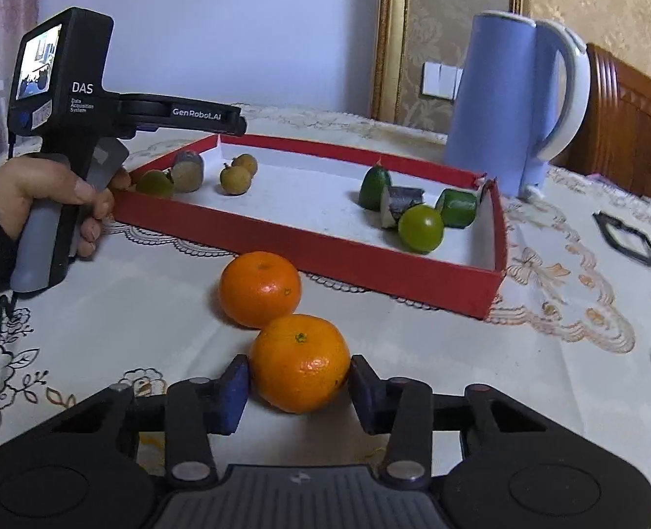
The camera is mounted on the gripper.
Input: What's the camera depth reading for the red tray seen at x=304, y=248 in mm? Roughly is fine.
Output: approx. 230 mm
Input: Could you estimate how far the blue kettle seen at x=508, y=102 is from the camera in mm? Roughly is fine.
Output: approx. 366 mm
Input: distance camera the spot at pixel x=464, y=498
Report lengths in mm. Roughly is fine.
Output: approx. 47 mm
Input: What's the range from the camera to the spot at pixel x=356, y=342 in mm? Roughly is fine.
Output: approx. 194 mm
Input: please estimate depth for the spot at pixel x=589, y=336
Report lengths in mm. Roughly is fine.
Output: approx. 206 mm
